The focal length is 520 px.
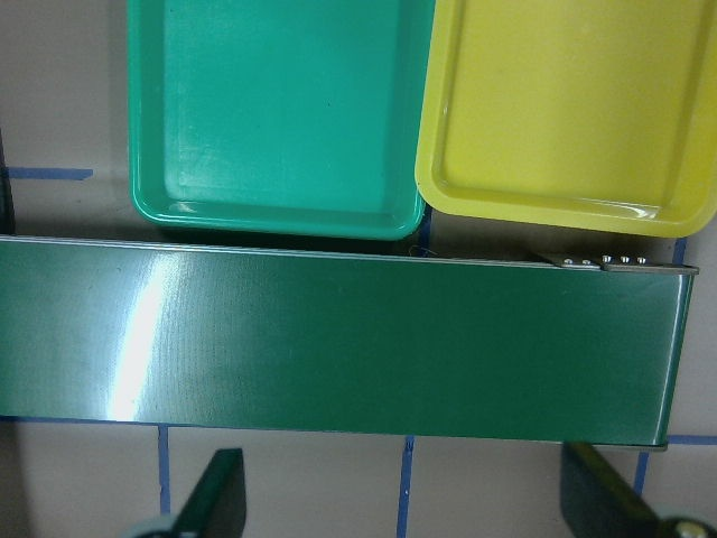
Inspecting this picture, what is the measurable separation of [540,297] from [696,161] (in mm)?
190

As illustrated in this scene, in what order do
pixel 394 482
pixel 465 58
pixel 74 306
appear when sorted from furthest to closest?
pixel 394 482 > pixel 465 58 > pixel 74 306

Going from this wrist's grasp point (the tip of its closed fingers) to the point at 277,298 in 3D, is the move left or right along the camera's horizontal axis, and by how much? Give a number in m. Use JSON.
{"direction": "left", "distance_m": 0.078}

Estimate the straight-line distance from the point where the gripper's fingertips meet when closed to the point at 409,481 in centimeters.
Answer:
39.8

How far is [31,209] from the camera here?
18.47 inches

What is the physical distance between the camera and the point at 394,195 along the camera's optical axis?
466 millimetres

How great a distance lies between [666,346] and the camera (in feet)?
1.395

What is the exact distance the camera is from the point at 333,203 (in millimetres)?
468

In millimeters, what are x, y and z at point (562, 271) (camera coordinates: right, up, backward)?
(159, -2, -411)

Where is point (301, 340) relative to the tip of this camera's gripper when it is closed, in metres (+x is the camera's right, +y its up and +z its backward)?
(-0.059, 0.000, -0.260)

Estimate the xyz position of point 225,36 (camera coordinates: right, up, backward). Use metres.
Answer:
(-0.114, 0.196, -0.438)

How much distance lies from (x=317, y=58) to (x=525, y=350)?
0.299 metres

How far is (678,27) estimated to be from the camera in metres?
0.438

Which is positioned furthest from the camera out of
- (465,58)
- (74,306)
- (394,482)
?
(394,482)

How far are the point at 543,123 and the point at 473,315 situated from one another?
0.597ft

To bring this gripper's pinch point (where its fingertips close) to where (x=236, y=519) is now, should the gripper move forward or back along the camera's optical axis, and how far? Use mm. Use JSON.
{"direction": "back", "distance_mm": 23}

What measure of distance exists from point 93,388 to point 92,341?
0.041 meters

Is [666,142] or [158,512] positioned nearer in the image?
[666,142]

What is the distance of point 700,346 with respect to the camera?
1.641 ft

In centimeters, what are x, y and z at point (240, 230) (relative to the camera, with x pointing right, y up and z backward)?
(-10.4, 3.3, -44.9)

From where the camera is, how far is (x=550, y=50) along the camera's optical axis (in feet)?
1.451

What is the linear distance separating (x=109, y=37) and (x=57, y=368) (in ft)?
0.918

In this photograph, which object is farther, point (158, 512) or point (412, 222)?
point (158, 512)

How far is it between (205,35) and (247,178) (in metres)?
0.123

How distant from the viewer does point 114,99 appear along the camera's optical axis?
1.477 ft

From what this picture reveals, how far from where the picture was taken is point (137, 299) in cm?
41.4
